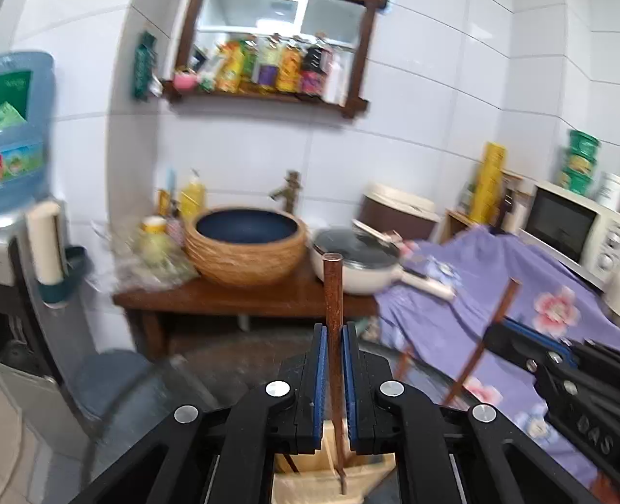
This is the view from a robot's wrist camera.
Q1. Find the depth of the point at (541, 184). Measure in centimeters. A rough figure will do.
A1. Approximately 83 cm.

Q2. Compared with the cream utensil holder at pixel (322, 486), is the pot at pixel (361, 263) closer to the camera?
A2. no

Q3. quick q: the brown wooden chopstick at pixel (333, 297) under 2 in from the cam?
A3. no

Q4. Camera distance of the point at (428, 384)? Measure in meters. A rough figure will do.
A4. The camera is 0.57 m from the point at (428, 384).

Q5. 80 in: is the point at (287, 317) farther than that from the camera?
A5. no

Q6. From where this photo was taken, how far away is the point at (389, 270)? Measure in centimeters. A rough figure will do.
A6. Close to 83 cm.

